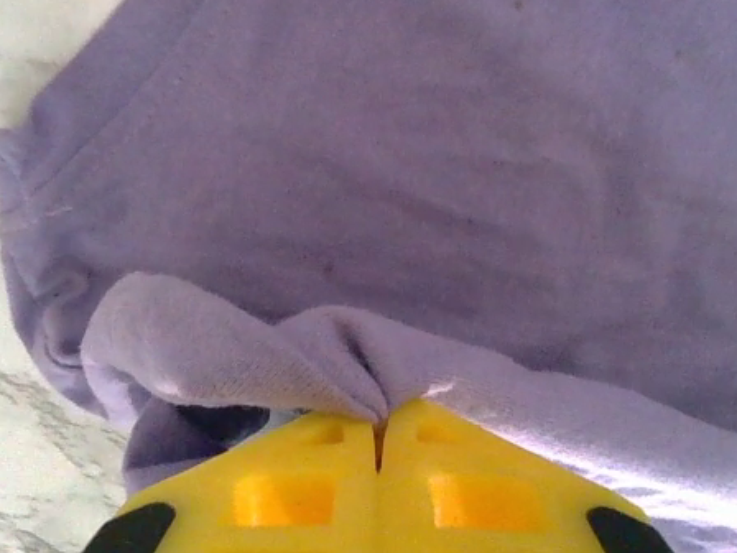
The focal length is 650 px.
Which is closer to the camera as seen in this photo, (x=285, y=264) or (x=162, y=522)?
(x=162, y=522)

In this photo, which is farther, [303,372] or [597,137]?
[597,137]

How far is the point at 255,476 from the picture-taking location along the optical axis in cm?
7.3

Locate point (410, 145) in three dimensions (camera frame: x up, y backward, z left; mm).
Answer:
(34, -164, -11)

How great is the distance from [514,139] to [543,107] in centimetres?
1.1

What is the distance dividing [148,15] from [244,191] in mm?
47

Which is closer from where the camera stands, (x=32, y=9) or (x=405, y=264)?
(x=32, y=9)

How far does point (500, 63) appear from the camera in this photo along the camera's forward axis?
157 millimetres

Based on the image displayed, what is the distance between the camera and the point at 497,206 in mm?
174

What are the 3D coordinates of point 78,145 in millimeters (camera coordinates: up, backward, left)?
(32, -154, 70)

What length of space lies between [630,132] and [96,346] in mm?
141

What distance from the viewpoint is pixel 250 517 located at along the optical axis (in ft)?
0.246

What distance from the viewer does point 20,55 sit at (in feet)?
0.486

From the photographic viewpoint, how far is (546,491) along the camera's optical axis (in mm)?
69

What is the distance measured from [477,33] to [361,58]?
0.096 feet

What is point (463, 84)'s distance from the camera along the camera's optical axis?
159 millimetres

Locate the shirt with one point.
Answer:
(540, 92)

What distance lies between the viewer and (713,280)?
19.1 centimetres
